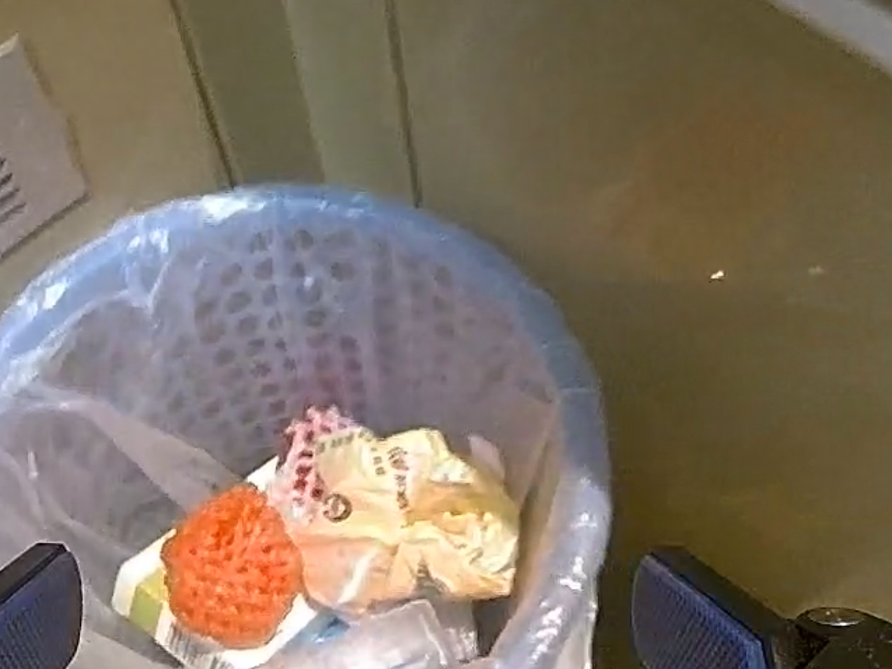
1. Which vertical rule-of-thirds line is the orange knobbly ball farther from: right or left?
Right
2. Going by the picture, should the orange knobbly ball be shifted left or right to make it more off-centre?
Left
